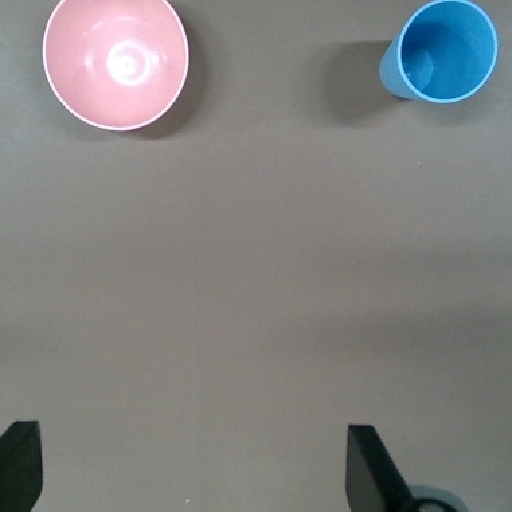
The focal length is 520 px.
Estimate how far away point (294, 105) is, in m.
0.536
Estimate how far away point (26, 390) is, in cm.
59.8
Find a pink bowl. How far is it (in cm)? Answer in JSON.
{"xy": [114, 49], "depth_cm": 51.6}
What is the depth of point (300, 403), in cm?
59.8
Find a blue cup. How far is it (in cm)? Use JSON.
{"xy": [440, 59], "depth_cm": 50.8}
